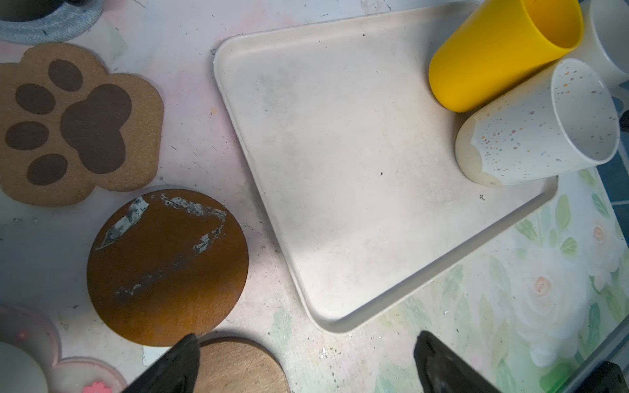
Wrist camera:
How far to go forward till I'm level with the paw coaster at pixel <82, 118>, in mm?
121 mm

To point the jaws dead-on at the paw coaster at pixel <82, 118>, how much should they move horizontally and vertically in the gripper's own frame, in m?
0.168 m left, 0.074 m up

